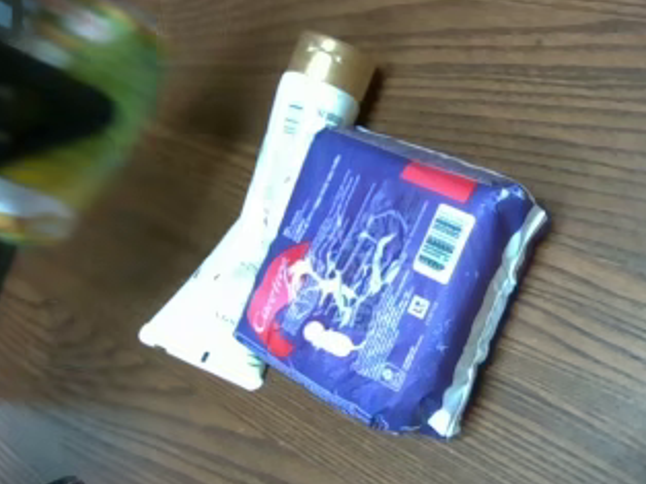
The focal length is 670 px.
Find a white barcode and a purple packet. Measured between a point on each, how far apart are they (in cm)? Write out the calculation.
White barcode: pixel (453, 223), depth ≈ 30.0 cm
Purple packet: pixel (389, 270), depth ≈ 31.1 cm
Offset across the image ≈ 3.6 cm
Depth offset = 31.1 - 30.0 = 1.1 cm
Total distance = √(offset across the image² + depth offset²) = √(3.6² + 1.1²) = 3.8 cm
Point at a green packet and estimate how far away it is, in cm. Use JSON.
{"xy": [23, 200], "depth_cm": 31.6}
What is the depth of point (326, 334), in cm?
32.3
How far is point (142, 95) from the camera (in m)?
0.355
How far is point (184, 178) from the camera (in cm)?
47.9
